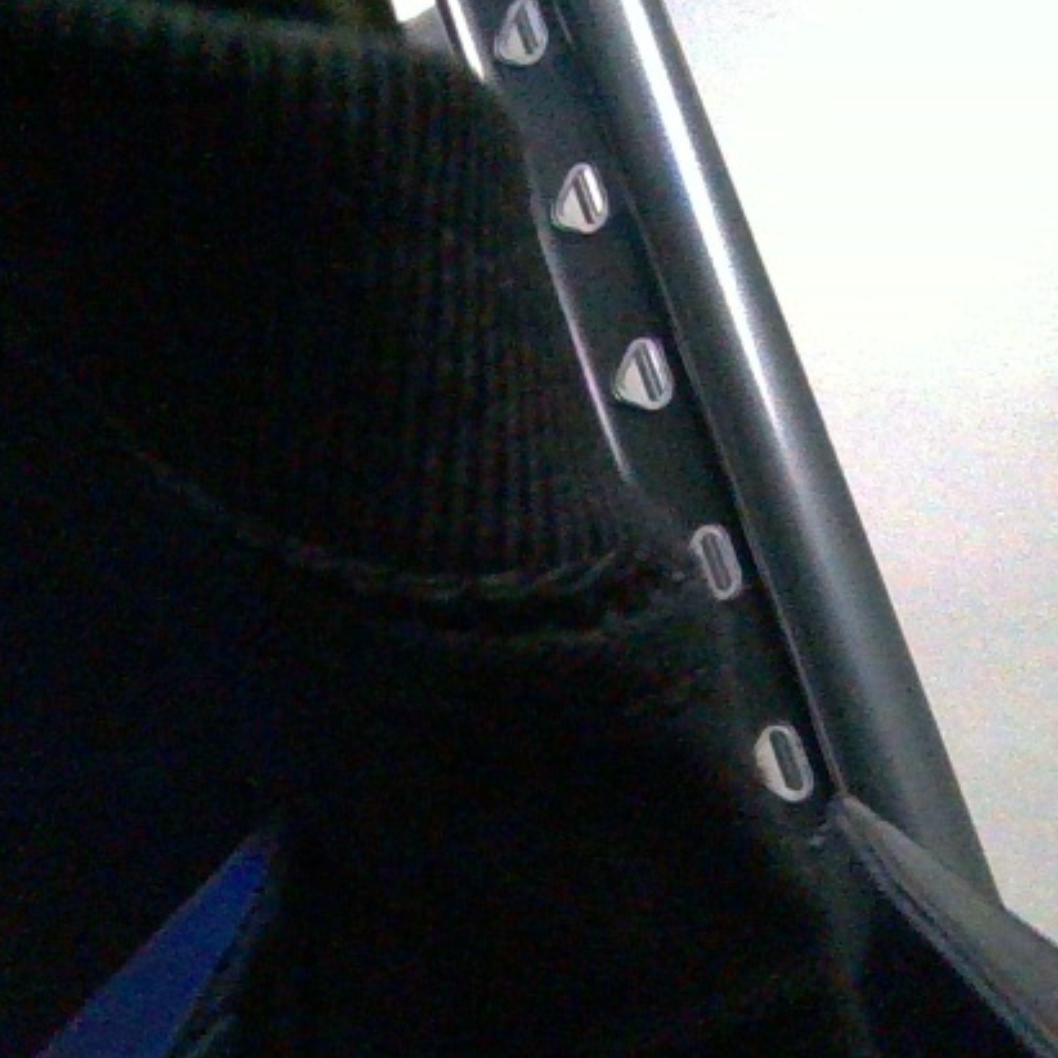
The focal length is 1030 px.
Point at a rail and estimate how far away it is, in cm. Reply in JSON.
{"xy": [727, 431], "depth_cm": 24.2}
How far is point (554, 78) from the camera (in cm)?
26.3
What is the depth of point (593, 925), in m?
0.07
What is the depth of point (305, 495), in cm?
6.6
